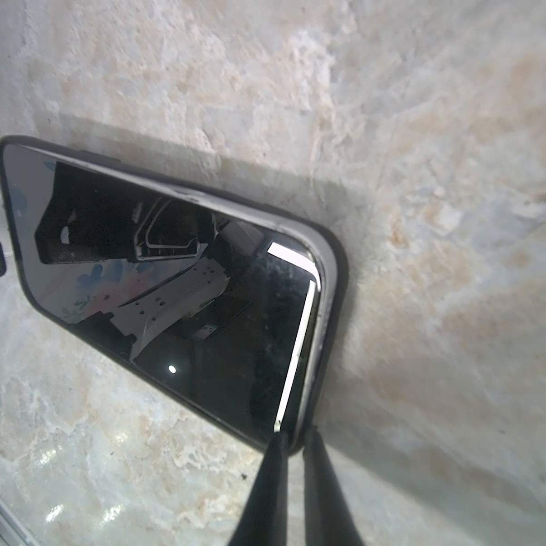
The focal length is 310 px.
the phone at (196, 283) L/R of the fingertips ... left
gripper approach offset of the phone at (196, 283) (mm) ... 24
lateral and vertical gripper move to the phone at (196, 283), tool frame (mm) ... 30 left, 41 up
